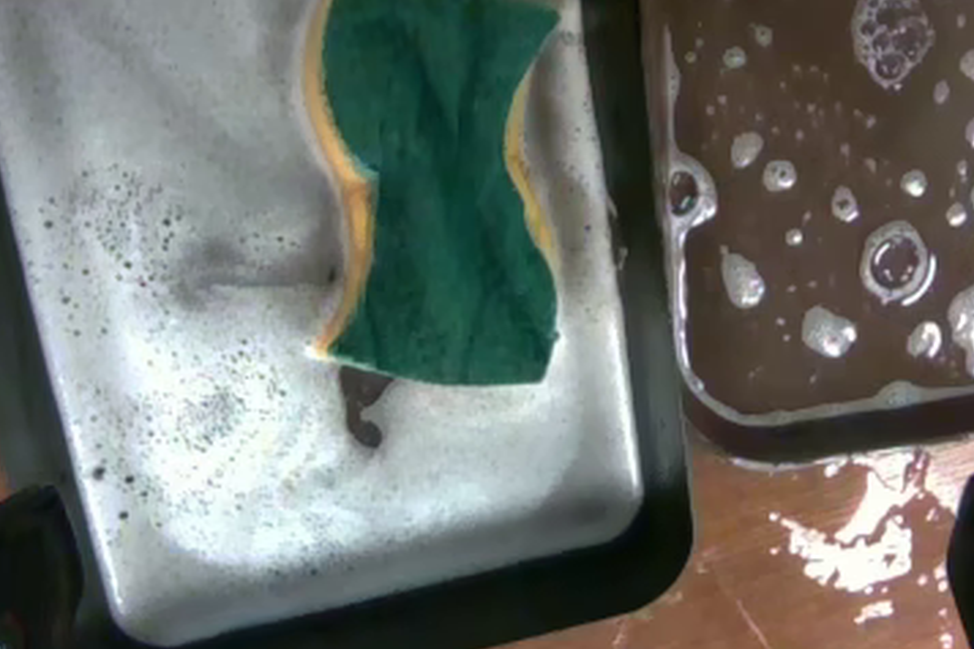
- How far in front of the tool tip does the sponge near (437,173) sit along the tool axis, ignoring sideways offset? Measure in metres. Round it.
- Approx. 0.17 m.
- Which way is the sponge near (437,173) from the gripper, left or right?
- That's left.
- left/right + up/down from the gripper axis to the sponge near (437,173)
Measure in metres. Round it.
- Move the gripper 0.02 m to the left and 0.03 m down.
